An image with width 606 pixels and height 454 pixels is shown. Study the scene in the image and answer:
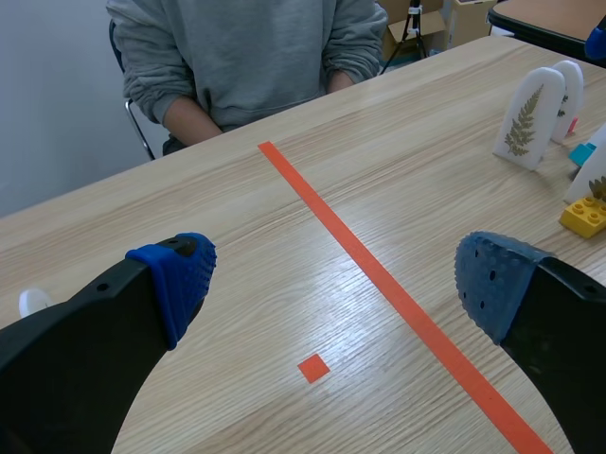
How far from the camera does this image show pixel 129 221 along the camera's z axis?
46.2cm

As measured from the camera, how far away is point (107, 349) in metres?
0.079

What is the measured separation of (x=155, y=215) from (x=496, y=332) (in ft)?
1.440

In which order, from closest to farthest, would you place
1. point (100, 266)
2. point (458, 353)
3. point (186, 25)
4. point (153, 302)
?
1. point (153, 302)
2. point (458, 353)
3. point (100, 266)
4. point (186, 25)

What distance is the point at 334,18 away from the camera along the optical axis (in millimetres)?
768

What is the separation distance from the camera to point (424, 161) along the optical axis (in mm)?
483

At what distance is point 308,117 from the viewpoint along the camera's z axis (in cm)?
58.2

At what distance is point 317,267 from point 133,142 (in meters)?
0.902

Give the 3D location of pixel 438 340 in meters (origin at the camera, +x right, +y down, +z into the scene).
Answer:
(0.114, 0.091, 0.318)

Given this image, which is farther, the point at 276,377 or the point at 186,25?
the point at 186,25

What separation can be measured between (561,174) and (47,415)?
1.719 ft

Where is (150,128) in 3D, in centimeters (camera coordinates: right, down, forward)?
(-39.7, -27.3, 94.0)

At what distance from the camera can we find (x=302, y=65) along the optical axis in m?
0.765

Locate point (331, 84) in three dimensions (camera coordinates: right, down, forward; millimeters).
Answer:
(57, -339, 834)

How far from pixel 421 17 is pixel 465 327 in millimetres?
2373

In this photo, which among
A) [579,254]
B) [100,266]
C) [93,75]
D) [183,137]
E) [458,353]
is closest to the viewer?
[458,353]

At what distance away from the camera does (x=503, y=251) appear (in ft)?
0.320

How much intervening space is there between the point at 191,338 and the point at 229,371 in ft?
0.171

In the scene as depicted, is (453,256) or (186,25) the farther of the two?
(186,25)

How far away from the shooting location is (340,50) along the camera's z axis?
2.630 feet

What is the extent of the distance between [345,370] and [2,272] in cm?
40.7

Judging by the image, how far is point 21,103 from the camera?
0.867 meters

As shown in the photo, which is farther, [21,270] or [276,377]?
[21,270]
